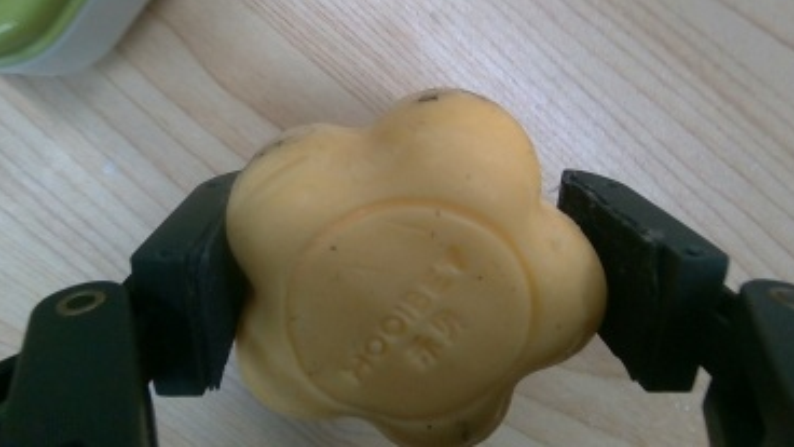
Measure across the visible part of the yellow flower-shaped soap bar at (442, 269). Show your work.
Real span ≈ 5.4 cm
Edges: (240, 327), (578, 231)
Span in the image = √((578 − 240)² + (327 − 231)²) = 351 px
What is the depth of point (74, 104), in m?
0.121
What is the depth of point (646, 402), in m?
0.129
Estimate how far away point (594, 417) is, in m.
0.130
